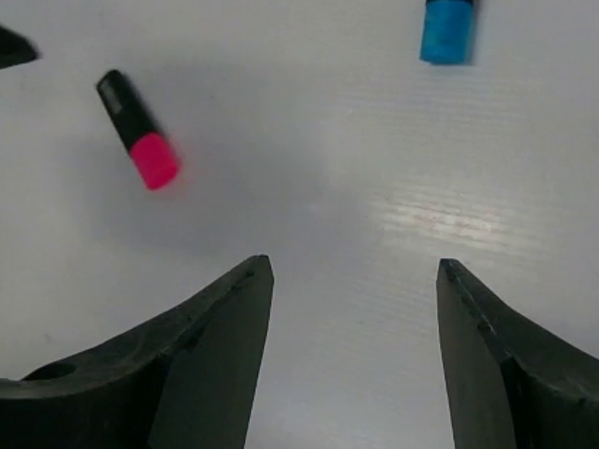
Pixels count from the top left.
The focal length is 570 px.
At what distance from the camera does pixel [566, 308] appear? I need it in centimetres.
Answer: Somewhere near 27.0 cm.
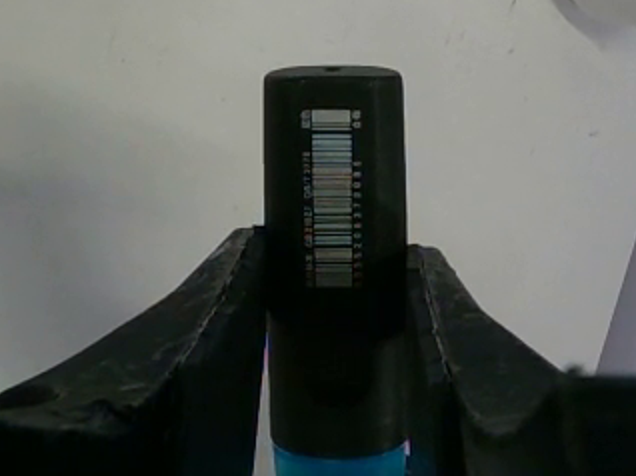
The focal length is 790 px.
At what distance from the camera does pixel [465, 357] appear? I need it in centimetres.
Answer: Somewhere near 9.0 cm.
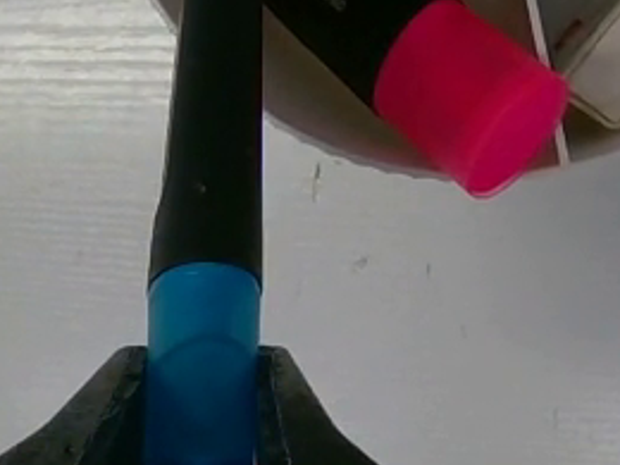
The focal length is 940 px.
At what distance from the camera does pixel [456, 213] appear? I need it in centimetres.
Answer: Somewhere near 28.0 cm.
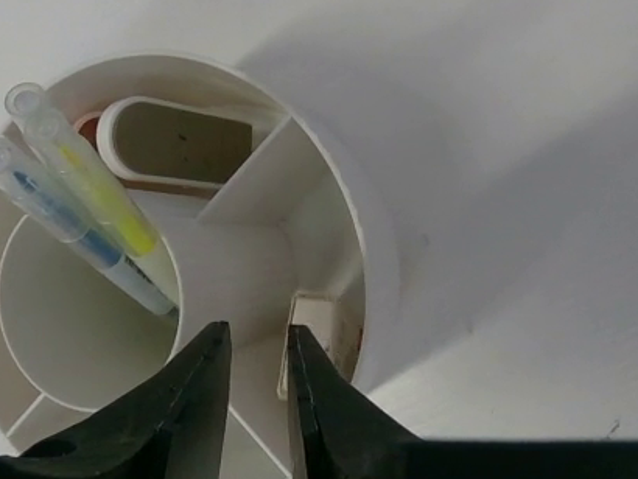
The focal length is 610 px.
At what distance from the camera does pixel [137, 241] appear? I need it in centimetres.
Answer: Somewhere near 15.2 cm.
